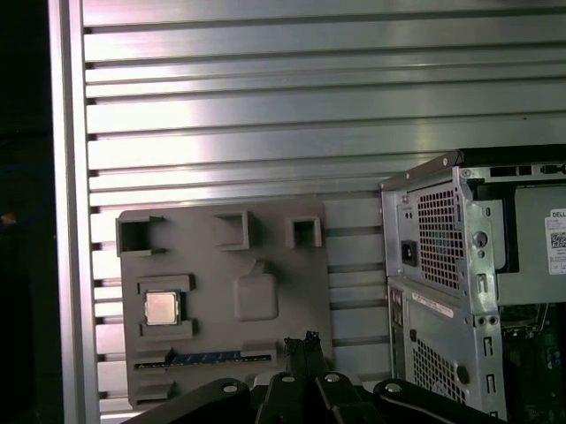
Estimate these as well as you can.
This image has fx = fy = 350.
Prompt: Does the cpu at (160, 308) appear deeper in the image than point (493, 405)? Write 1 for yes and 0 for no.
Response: 1

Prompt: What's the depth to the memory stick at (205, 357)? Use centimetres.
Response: ~35.8cm.

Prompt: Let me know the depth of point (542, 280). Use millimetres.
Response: ~226mm.

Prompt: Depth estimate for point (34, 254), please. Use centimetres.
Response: ~120.5cm.

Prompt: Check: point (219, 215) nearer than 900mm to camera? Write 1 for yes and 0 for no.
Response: 1

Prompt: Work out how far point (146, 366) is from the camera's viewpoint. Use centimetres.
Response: ~34.4cm.

